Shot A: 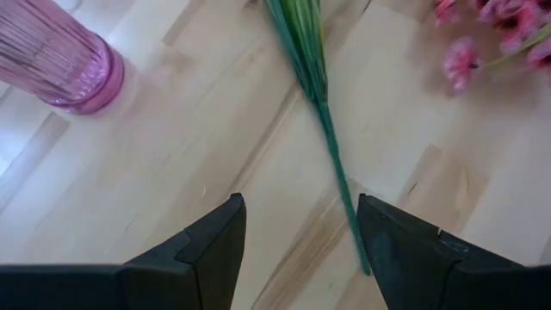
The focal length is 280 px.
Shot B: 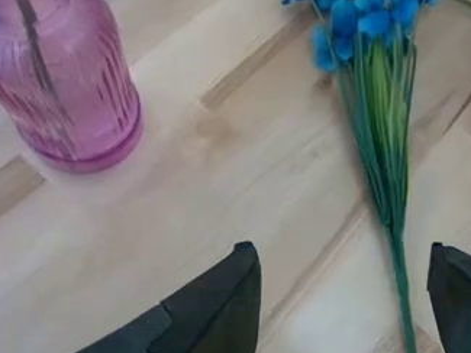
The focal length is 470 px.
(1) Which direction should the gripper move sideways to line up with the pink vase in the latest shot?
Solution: Left.
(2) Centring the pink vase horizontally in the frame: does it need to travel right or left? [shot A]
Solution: Right.
